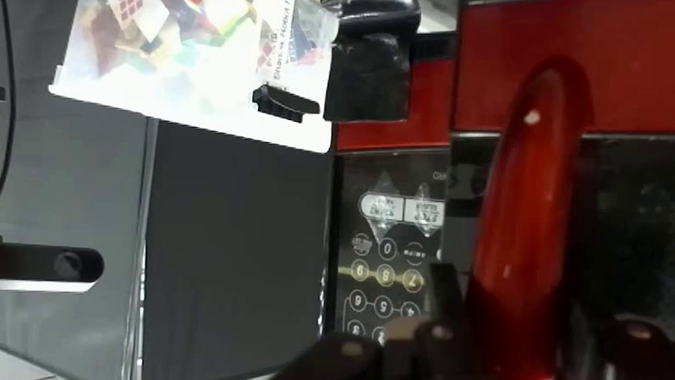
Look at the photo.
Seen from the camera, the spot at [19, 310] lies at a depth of 1.65 m.
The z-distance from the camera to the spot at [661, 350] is 0.11 m.
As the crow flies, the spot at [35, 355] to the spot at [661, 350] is 1.72 m.
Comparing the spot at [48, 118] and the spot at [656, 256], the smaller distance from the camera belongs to the spot at [656, 256].
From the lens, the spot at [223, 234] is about 1.59 m away.
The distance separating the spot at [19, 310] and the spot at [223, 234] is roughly 0.56 m.
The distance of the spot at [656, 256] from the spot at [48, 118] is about 1.72 m.
